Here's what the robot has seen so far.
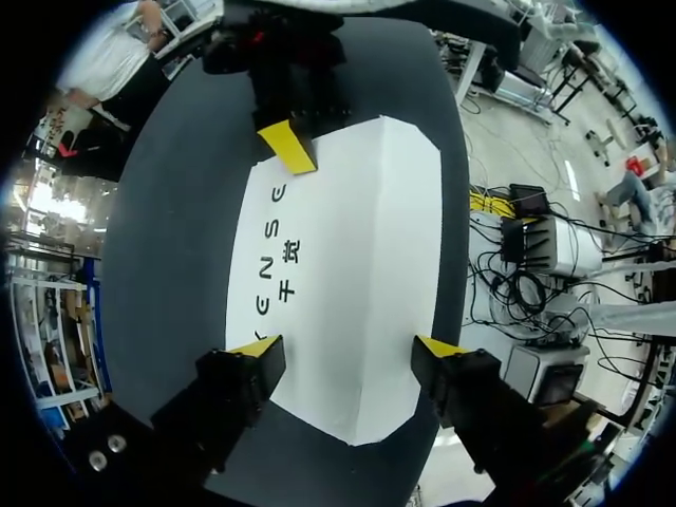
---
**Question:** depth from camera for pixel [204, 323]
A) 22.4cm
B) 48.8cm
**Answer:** A)

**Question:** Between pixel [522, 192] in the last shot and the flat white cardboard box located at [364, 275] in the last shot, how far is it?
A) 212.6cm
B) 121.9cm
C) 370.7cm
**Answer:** B)

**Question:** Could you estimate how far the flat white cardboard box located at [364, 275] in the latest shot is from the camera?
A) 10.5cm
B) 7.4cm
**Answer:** A)

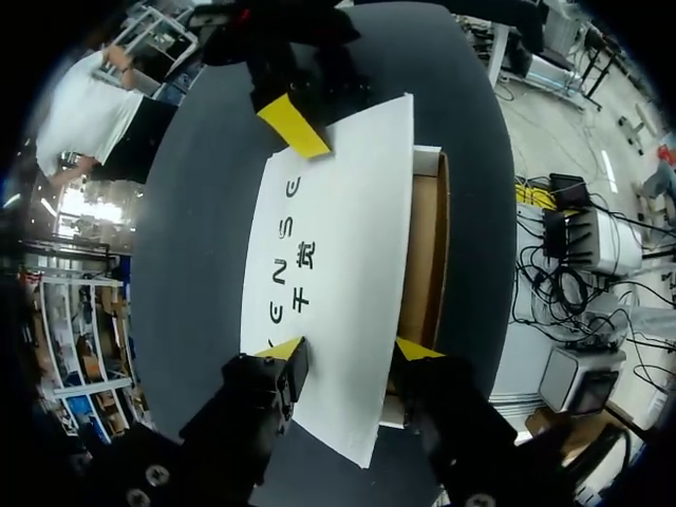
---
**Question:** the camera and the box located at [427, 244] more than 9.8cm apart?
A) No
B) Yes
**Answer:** B)

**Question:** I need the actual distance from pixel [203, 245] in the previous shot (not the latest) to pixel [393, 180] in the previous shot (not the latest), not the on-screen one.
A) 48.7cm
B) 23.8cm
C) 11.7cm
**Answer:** B)

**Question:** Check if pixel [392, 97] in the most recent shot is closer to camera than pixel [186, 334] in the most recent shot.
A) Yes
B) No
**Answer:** A)

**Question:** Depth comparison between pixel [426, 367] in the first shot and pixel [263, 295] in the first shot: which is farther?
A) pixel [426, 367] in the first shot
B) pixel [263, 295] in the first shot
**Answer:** B)

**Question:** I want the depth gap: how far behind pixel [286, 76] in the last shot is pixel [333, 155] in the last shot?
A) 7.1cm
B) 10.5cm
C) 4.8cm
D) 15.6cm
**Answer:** C)

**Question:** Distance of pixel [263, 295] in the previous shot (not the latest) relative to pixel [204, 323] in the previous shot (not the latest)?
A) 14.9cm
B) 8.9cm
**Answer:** A)

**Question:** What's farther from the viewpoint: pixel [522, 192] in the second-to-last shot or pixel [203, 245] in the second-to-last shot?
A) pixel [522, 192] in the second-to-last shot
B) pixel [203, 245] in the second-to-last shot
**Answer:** A)

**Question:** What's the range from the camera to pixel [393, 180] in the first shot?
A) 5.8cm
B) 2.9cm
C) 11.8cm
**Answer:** C)

